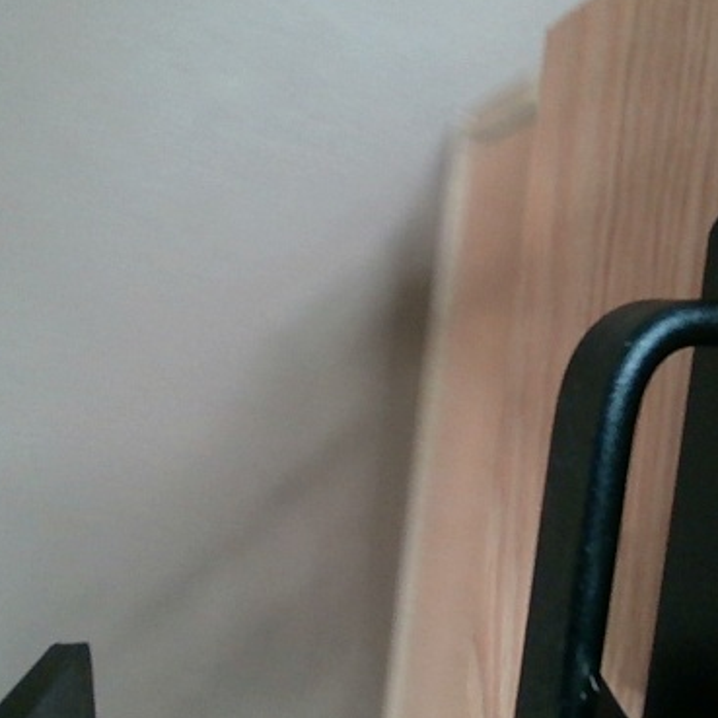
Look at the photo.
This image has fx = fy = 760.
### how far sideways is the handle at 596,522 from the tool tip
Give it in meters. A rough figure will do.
Right 0.05 meters

